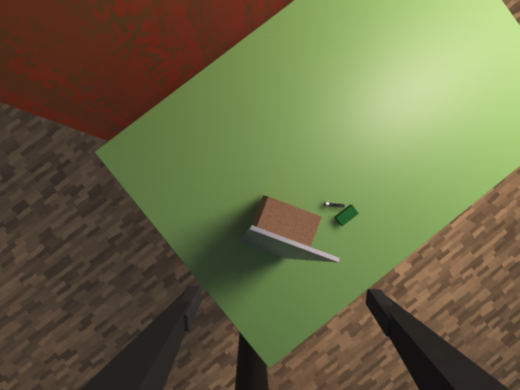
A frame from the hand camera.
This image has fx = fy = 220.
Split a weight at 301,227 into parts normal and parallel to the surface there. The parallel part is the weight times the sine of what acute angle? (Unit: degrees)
0°
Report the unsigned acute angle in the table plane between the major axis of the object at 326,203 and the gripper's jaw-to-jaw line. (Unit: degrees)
5°
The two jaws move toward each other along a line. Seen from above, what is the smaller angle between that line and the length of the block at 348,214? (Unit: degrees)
38°
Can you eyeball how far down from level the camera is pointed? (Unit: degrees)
88°
